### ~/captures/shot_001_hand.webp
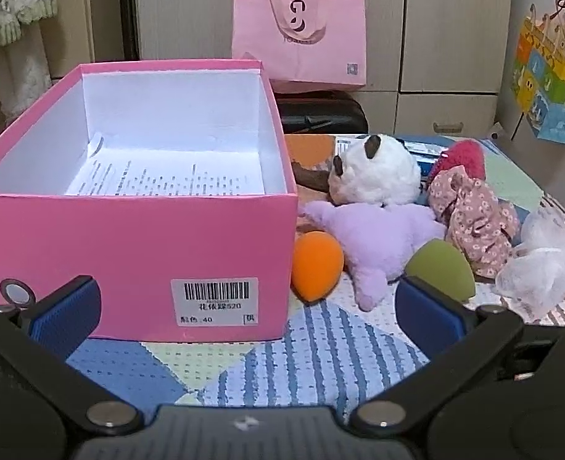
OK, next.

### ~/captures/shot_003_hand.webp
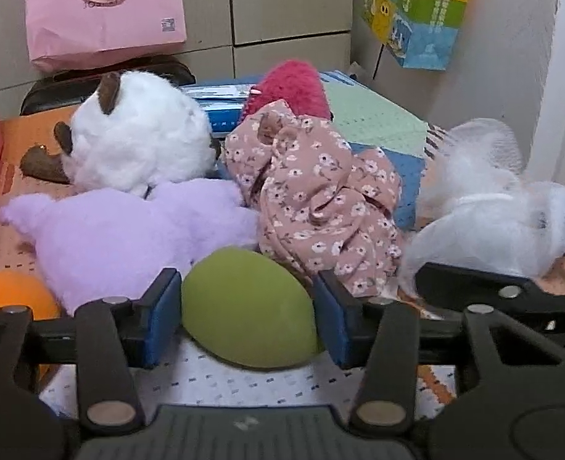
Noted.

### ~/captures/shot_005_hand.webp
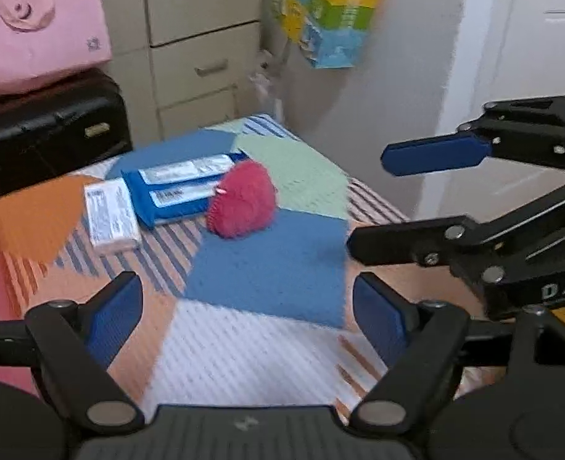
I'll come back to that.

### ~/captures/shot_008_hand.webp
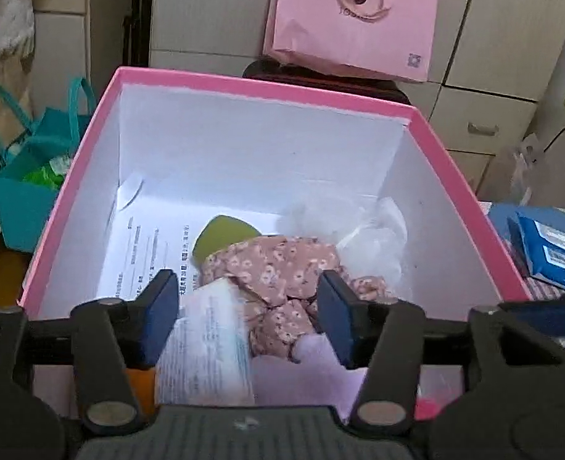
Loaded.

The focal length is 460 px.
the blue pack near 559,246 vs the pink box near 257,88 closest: The pink box.
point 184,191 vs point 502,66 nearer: Point 184,191.
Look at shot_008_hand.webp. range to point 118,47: 110.5cm.
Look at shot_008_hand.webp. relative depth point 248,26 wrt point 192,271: 60.0cm.
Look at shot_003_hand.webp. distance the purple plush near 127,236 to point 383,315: 11.3cm.
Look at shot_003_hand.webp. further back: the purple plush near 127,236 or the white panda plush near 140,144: The white panda plush.
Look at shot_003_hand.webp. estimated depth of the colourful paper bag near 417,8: 73.4cm.
